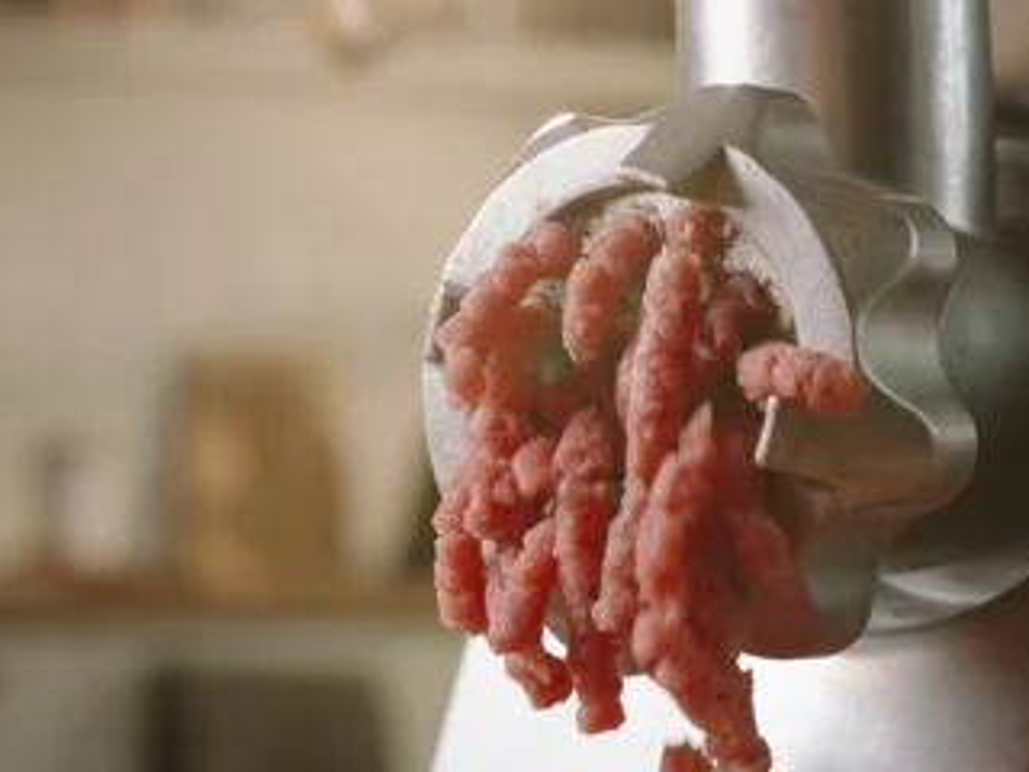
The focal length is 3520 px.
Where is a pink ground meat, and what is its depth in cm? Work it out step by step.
Position in the image: (799, 377)
Edge pixels: (741, 365), (863, 394)
Size in pixels = sqrt((863 - 741)^2 + (394 - 365)^2) = 125 px
Physical size ≈ 1.6 cm
Depth = focal length * physical size / size in pixels = 3520 * 1.6 / 125 = 45.1 cm
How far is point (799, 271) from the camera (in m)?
0.461
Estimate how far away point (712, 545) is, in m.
0.459
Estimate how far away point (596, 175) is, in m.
0.480
